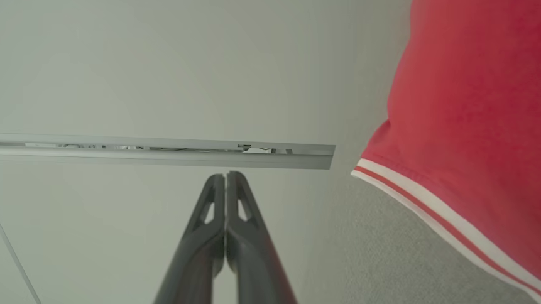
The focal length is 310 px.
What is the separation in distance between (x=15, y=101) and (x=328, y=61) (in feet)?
2.497

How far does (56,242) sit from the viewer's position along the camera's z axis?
933 millimetres

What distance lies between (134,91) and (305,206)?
56.3cm

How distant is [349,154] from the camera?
0.395 meters

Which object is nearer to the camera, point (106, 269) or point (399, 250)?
point (399, 250)

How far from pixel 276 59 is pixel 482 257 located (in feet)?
1.989

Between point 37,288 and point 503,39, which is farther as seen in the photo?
point 37,288

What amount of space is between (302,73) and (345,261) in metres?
0.454

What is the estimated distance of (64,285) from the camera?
3.430 feet

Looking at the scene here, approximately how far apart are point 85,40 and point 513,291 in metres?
0.768

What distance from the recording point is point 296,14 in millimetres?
649

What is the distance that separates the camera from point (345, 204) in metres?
0.394

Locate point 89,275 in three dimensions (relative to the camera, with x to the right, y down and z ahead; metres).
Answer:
(-0.645, 0.445, 1.023)

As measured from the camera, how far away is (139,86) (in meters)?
0.695

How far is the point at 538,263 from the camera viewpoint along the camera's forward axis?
5.14 inches

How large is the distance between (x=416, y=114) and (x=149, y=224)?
35.37 inches

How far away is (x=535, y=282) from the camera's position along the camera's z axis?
5.24 inches

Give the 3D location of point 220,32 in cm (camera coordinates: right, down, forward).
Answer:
(-10.7, -25.4, 65.1)

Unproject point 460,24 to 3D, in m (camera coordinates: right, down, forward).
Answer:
(0.084, -0.057, 0.149)

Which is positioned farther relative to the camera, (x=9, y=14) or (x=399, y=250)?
(x=9, y=14)

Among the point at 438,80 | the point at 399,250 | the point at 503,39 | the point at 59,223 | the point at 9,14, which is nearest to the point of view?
the point at 503,39

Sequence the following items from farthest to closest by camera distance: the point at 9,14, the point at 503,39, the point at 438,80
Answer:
the point at 9,14
the point at 438,80
the point at 503,39

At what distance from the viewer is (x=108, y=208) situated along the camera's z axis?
873 mm
